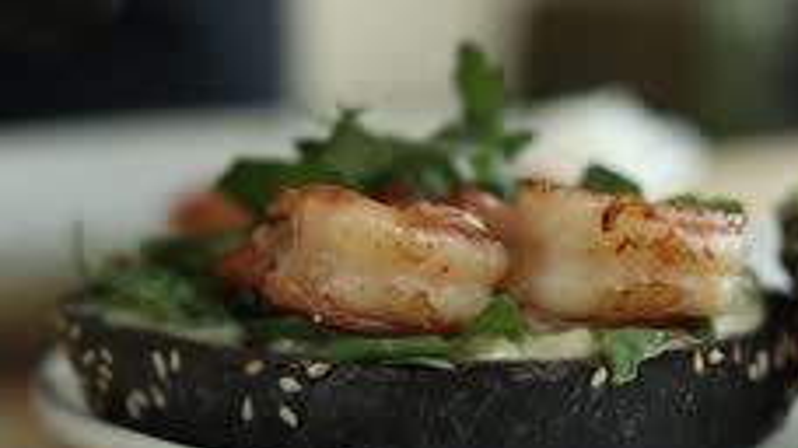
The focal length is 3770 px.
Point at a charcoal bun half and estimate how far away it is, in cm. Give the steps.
Location: (453, 407)
Endpoints: (89, 393), (782, 414)
Span in the image = sqrt((782 - 89)**2 + (414 - 393)**2) = 693 px
Real span ~ 9.9 cm
Depth = focal length * real span / span in the image = 3770 * 9.9 / 693 = 53.9 cm
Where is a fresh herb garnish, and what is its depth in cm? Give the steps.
Location: (400, 155)
Endpoints: (222, 190), (530, 134)
Span in the image = sqrt((530 - 222)**2 + (190 - 134)**2) = 313 px
Real span ~ 4.9 cm
Depth = focal length * real span / span in the image = 3770 * 4.9 / 313 = 59.0 cm
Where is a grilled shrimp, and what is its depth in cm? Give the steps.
Location: (369, 260)
Endpoints: (229, 253), (502, 274)
Span in the image = sqrt((502 - 229)**2 + (274 - 253)**2) = 274 px
Real span ~ 3.9 cm
Depth = focal length * real span / span in the image = 3770 * 3.9 / 274 = 53.7 cm
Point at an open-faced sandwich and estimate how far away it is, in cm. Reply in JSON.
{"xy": [439, 313], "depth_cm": 54.0}
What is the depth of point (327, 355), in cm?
53.9
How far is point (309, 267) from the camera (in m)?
0.546
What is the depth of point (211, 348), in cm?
55.0
